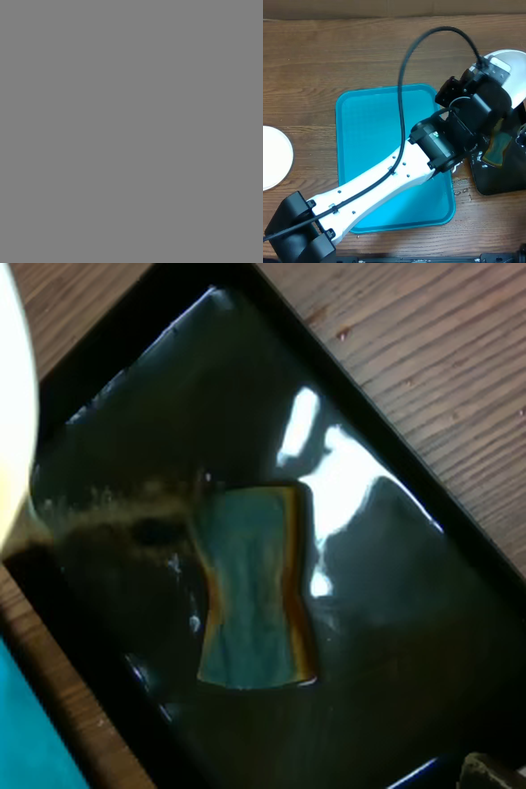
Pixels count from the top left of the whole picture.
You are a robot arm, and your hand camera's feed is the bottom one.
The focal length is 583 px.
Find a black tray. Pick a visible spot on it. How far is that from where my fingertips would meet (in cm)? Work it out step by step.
Where the fingertips would meet: pixel (219, 785), depth ≈ 9.5 cm
Black tray: pixel (405, 702), depth ≈ 27.5 cm
Ahead = object depth − fingertip depth = 27.5 − 9.5 = 18.0 cm
Right of the fingertips ≈ 8.8 cm
Down from the fingertips ≈ 2.7 cm
Distance = √(ahead² + right² + down²) = √(18.0² + 8.8² + 2.7²) = 20.2 cm
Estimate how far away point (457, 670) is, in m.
0.27
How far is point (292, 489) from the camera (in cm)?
27.5
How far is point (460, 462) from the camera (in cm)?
26.7
